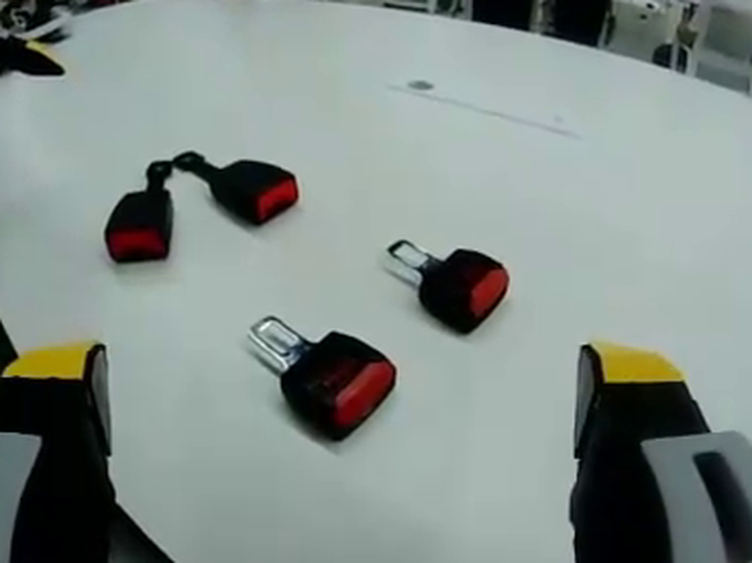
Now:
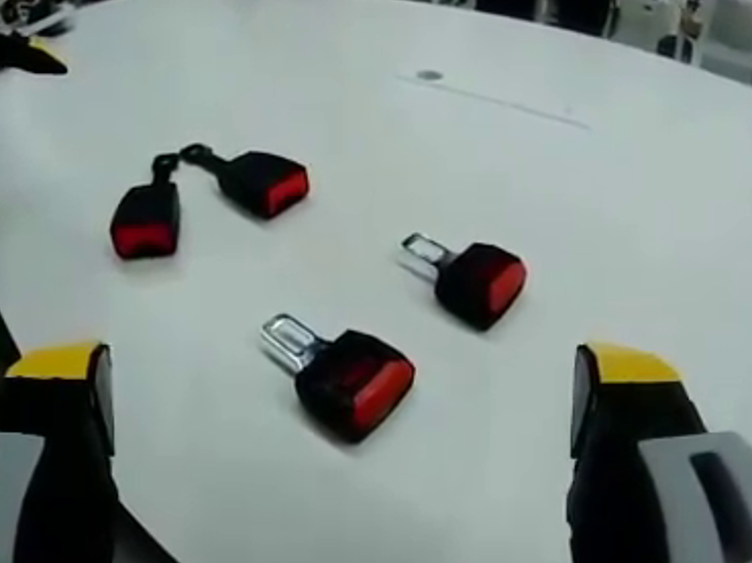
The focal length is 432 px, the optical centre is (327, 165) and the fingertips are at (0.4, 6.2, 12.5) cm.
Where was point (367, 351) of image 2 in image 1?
[350, 352]
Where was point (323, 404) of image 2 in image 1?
[307, 404]
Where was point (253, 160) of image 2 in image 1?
[245, 167]
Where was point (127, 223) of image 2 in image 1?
[121, 228]
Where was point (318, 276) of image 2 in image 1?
[307, 281]
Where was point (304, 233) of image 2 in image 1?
[294, 239]
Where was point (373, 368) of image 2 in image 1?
[356, 368]
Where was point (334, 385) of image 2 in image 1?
[317, 384]
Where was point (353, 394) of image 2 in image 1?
[335, 394]
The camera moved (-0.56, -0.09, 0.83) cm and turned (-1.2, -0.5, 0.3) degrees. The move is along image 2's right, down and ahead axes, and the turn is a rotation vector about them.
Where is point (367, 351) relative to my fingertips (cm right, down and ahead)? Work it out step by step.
In image 1: (350, 352)
Lens distortion: too large to triangulate
Estimated depth: about 20.5 cm
Right of the camera: about 2.1 cm
Down from the camera: about 9.5 cm
Offset = (right, down, depth) - fingertips = (2.1, 9.5, 20.5) - (0.4, 6.2, 12.5) = (1.7, 3.3, 8.0) cm
Between the fingers? no
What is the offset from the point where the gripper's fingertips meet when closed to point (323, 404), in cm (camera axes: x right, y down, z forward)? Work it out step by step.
In image 1: (307, 404)
Lens distortion: large, but it has little effect on this depth
Without the rotation = (307, 404) rotated by (1.2, 0.5, -0.3) degrees = (312, 392)
Shift in y = 392 - 404 = -12 px
Pixels from centre = 392 - 165 = 227 px
Depth = (focal length * move down - pixels from centre * move ahead) / shift = (432 * (-0.09) - 227 * 0.83) / (-12) = (-38.88 - 188.41) / (-12) = -227.29 / (-12) = 18.9 cm
Right of the camera: about -0.2 cm
Down from the camera: about 11.8 cm
Offset = (right, down, depth) - fingertips = (-0.2, 11.8, 18.9) - (0.4, 6.2, 12.5) = (-0.6, 5.6, 6.4) cm
Between the fingers? no
